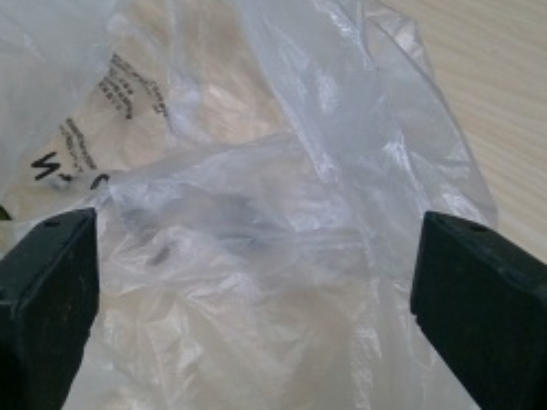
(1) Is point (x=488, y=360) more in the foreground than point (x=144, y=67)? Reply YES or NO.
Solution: YES.
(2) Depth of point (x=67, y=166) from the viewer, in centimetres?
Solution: 23.0cm.
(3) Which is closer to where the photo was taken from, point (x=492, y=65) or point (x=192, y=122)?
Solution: Point (x=192, y=122).
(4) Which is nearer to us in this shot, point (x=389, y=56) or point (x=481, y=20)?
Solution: Point (x=389, y=56).
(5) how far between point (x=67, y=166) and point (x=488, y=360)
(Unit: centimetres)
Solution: 20.8cm.
